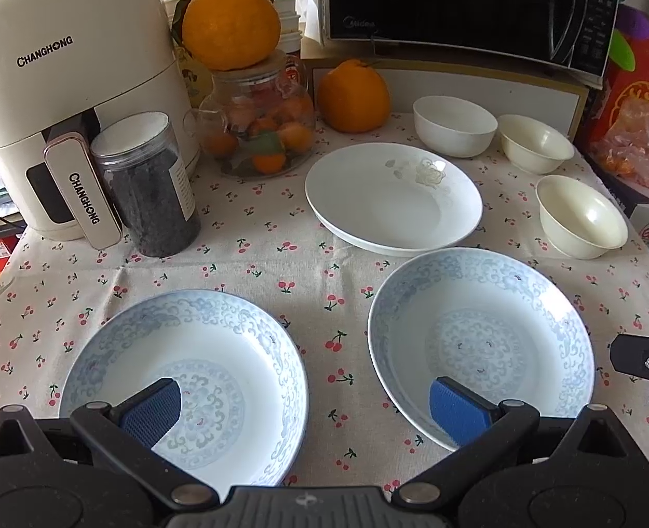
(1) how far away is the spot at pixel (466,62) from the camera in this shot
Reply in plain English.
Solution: The distance from the camera to the spot at pixel (466,62) is 51.6 cm.
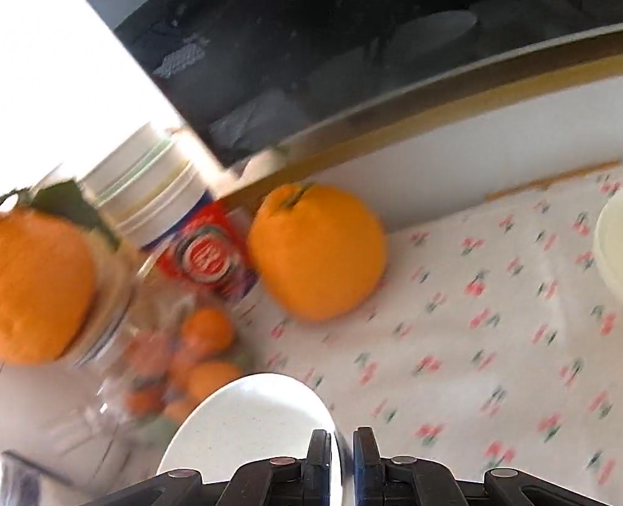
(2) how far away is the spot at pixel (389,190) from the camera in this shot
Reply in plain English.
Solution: The distance from the camera to the spot at pixel (389,190) is 36.8 cm.
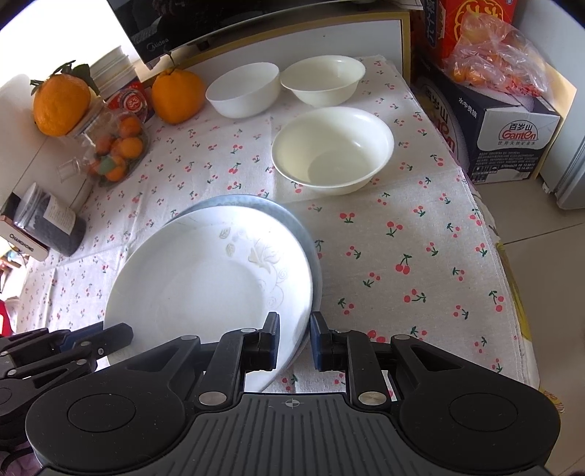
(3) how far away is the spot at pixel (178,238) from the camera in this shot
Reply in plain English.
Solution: The distance from the camera to the spot at pixel (178,238) is 20.9 cm.
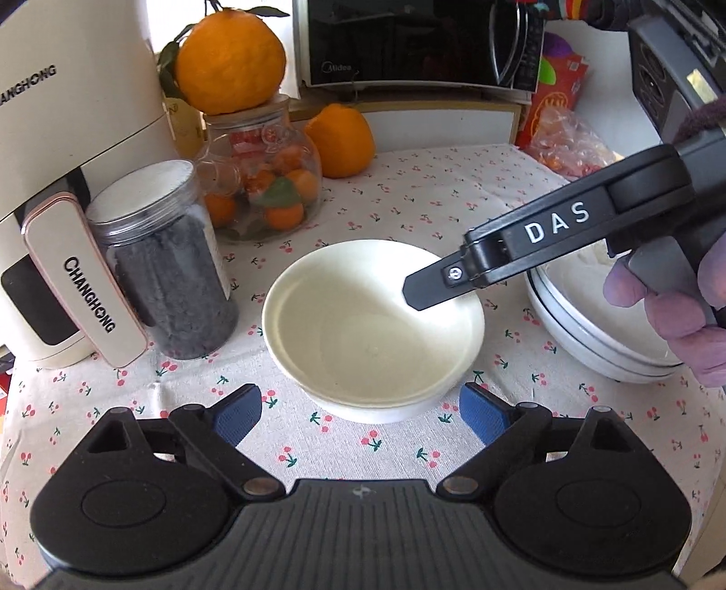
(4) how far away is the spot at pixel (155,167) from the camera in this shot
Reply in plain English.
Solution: The distance from the camera to the spot at pixel (155,167) is 17.4 cm.
